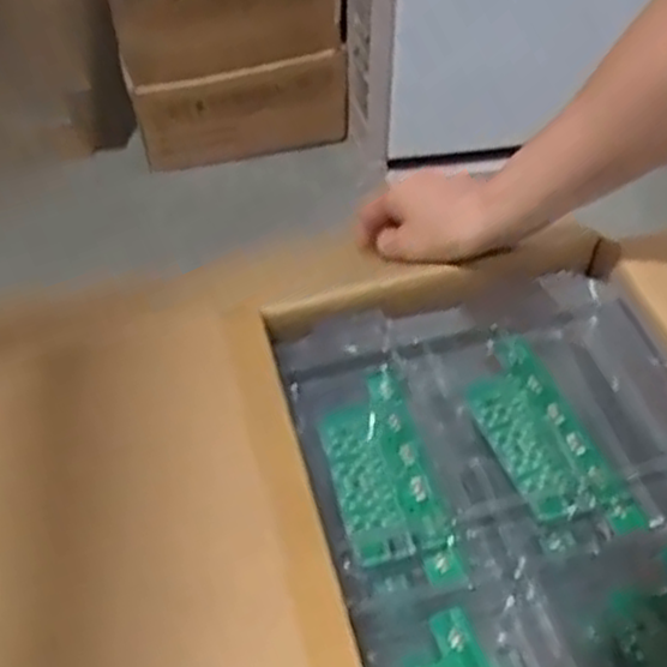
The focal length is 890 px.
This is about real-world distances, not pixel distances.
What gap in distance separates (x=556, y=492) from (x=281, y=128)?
0.956 m

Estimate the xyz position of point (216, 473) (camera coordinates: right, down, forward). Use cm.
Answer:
(-7.0, 8.3, 53.8)

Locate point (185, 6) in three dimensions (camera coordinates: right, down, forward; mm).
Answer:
(-197, -435, 1162)

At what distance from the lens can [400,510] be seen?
51.2 centimetres

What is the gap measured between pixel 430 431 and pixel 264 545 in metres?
0.120

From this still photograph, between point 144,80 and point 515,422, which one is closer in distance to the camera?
point 515,422

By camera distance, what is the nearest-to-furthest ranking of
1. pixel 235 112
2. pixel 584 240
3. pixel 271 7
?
1. pixel 584 240
2. pixel 271 7
3. pixel 235 112

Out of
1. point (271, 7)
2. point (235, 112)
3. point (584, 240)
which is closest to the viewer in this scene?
point (584, 240)

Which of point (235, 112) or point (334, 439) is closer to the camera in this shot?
point (334, 439)

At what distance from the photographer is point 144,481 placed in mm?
527

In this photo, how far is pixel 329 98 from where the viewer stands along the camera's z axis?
1.346 meters

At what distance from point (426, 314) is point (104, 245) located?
879 mm

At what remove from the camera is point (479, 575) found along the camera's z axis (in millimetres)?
476

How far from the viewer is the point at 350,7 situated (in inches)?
47.33

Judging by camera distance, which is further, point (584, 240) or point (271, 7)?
point (271, 7)

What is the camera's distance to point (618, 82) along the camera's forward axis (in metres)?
0.471

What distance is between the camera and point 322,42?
127.9 centimetres

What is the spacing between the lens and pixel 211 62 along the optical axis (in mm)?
1234

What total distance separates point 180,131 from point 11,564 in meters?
0.950

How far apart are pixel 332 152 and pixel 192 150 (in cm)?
21.9

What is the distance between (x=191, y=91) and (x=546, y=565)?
3.202ft

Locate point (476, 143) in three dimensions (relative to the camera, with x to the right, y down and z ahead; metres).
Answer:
(0.197, -0.262, 1.223)

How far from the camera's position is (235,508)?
0.538m
